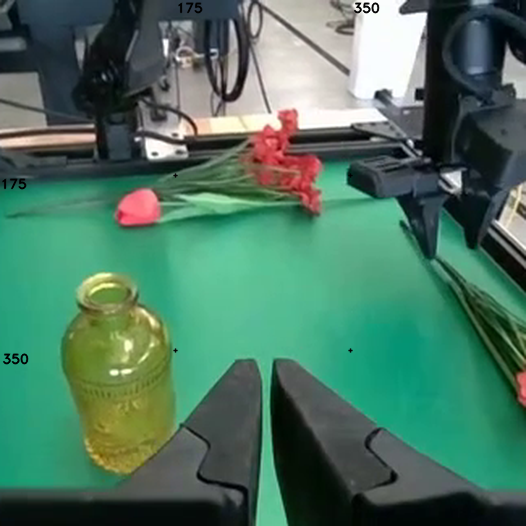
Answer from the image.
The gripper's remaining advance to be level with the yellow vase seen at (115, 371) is 6.3 inches.
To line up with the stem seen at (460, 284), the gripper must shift right.
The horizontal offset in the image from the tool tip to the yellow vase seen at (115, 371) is 2.6 inches to the left.
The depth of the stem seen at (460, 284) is 19.1 inches.
